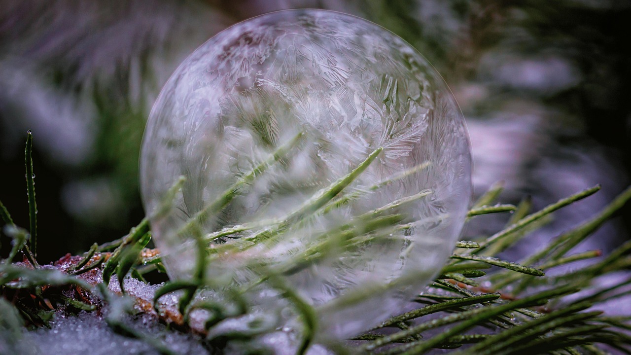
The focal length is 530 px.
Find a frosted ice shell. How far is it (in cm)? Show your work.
Position in the image: (304, 152)
Opposite edges: (158, 101), (459, 232)
Size in the image = sqrt((459 - 158)^2 + (232 - 101)^2) = 328 px
Physical size ≈ 6.4 cm
Depth = focal length * physical size / size in the image = 530 * 6.4 / 328 = 10.3 cm
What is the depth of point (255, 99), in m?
0.105
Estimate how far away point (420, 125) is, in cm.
10.7
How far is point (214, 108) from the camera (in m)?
0.105
